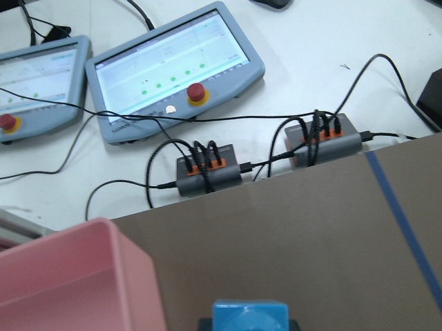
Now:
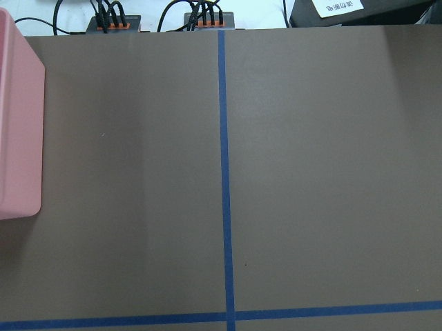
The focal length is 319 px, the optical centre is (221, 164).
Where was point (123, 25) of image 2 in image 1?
[218, 162]
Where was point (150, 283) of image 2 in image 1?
out of view
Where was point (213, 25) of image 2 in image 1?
[328, 137]
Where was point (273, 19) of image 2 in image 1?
[393, 108]
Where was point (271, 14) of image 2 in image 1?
[389, 102]
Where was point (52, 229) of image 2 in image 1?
out of view
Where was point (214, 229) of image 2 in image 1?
out of view
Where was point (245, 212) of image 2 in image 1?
out of view
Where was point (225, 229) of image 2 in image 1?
out of view
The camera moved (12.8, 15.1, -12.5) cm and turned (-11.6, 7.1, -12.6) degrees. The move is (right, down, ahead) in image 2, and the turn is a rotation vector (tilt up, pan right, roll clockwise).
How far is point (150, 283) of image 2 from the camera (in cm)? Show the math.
Same point in image 1: out of view, so can't triangulate
Depth by eye ≈ 38.4 cm
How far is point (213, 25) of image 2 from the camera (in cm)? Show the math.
Same point in image 1: (328, 137)
Lens distortion: small
Corrected for the turn = (328, 137) rotated by (11.6, -7.1, 12.6) degrees = (299, 93)
Shift in x = 299 - 213 = 86 px
Pixels from centre = 299 - 221 = 78 px
Depth = (focal length × move right - pixels from centre × move ahead) / shift = (319 × 12.8 - 78 × (-12.5)) / 86 = (4083.2 - (-975)) / 86 = 5058.2 / 86 = 58.8 cm
